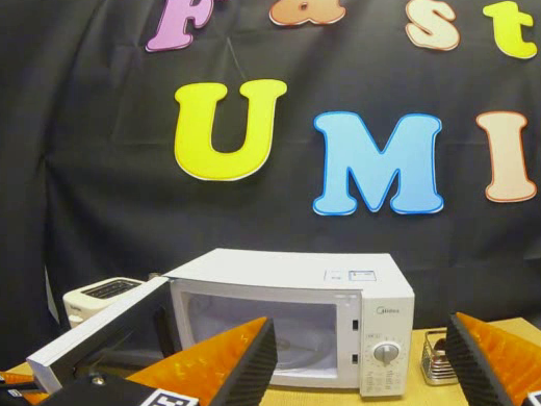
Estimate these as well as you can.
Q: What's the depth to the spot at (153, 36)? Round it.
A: 94 centimetres
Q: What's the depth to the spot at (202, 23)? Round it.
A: 91 centimetres
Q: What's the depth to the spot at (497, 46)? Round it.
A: 75 centimetres
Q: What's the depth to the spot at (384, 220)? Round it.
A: 81 centimetres
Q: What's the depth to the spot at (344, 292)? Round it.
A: 48 centimetres
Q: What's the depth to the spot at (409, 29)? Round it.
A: 81 centimetres
